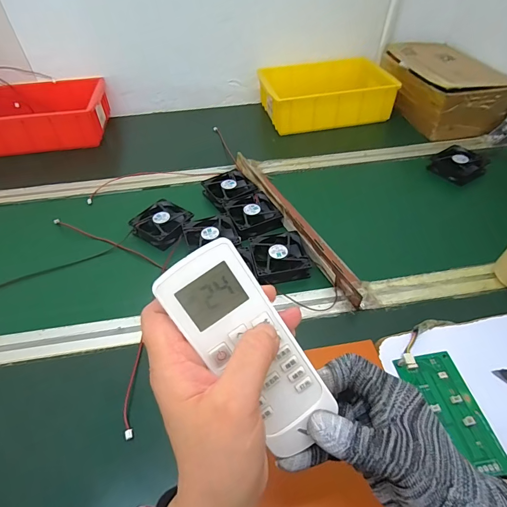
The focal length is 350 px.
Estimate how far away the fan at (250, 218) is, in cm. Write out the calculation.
Opposite edges: (236, 229), (279, 210)
Physical size ≈ 8.1 cm
Size in the image = √((279 − 236)² + (229 − 210)²) = 47 px
Distance = focal length × physical size ÷ size in the image = 350 × 8.1 ÷ 47 = 60.3 cm
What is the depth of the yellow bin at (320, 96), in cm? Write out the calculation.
Opposite edges: (260, 102), (401, 85)
Physical size ≈ 34.2 cm
Size in the image = √((401 − 260)² + (102 − 85)²) = 142 px
Distance = focal length × physical size ÷ size in the image = 350 × 34.2 ÷ 142 = 84.3 cm
